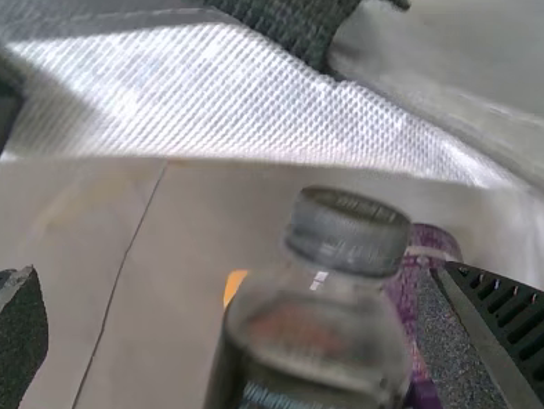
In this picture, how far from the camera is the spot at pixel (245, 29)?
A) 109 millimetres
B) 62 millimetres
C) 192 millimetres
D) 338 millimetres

A) 109 millimetres

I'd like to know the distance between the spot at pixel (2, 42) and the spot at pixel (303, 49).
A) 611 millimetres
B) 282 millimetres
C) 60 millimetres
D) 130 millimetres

C) 60 millimetres

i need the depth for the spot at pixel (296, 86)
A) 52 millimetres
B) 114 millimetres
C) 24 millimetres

B) 114 millimetres

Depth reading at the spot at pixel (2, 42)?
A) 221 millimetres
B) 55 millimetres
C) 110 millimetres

C) 110 millimetres

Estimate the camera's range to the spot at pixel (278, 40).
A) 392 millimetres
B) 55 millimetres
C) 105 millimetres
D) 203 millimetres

C) 105 millimetres

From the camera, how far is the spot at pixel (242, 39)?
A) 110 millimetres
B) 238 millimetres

A) 110 millimetres

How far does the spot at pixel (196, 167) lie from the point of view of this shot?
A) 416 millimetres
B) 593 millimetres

A) 416 millimetres

